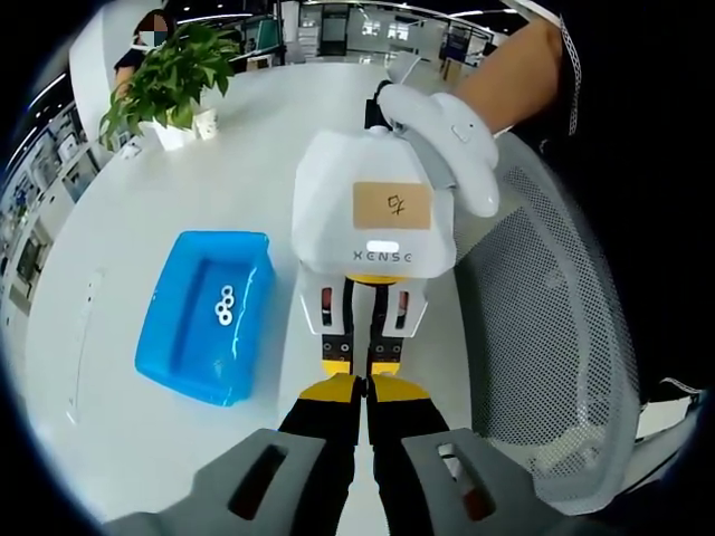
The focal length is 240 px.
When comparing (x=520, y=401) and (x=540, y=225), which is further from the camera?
(x=540, y=225)

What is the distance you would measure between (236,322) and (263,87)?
100.3cm

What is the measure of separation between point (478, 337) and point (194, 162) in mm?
608

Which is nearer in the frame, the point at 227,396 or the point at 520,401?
the point at 227,396

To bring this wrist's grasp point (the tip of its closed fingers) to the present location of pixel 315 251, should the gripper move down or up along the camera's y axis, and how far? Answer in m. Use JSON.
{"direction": "up", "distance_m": 0.064}

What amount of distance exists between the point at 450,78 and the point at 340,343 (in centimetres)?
567.7

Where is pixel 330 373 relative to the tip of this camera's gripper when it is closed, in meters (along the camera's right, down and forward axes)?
(-0.027, 0.018, 0.045)

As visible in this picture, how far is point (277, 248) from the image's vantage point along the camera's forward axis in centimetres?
27.6

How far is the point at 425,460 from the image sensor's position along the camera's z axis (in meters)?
0.043

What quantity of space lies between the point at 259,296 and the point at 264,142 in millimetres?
374

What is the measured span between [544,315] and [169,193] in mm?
609

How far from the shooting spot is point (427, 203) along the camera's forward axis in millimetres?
72

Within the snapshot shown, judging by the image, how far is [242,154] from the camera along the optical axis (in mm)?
392

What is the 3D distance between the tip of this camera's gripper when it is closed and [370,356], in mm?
46

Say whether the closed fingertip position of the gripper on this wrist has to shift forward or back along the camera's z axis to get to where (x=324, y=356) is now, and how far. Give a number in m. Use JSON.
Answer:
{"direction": "forward", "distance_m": 0.043}

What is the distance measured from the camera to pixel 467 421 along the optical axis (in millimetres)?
184

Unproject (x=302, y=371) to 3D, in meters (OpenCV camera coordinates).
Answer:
(-0.057, 0.097, 0.204)

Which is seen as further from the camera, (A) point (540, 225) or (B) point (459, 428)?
(A) point (540, 225)

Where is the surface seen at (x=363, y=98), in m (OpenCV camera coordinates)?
(0.005, -0.548, 0.616)

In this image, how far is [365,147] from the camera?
0.243 feet

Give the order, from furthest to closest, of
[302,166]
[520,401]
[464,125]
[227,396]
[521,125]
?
1. [521,125]
2. [520,401]
3. [227,396]
4. [302,166]
5. [464,125]

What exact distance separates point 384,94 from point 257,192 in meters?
0.317

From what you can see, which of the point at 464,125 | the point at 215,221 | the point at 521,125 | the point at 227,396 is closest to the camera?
the point at 464,125

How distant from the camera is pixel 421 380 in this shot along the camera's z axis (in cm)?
20.7

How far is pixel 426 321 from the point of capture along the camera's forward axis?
0.795 ft

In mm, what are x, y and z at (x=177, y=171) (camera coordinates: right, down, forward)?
(-404, -214, 364)

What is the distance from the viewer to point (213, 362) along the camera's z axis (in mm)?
192
